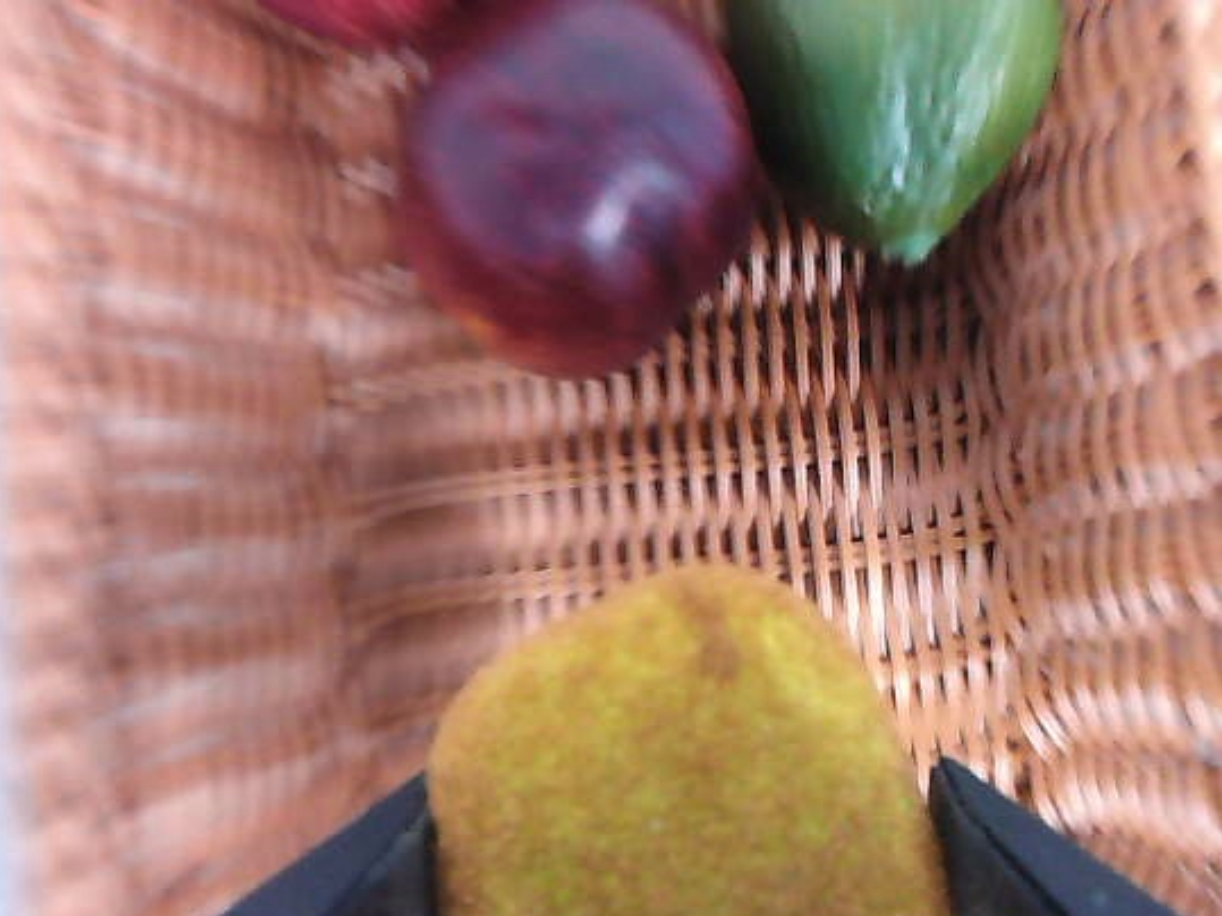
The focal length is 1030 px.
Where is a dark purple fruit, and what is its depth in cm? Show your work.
Pixel: (579, 182)
Opposite edges: (400, 189), (756, 189)
Apparent size = 756 - 400 = 356 px
Real size ~ 5.8 cm
Depth = focal length * real size / apparent size = 1030 * 5.8 / 356 = 16.8 cm
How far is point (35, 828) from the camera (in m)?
0.150
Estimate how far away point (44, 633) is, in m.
0.153
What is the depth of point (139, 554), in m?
0.164
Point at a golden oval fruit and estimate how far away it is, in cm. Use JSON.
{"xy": [692, 840], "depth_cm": 10.1}
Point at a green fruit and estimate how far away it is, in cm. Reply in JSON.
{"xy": [894, 100], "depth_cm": 17.0}
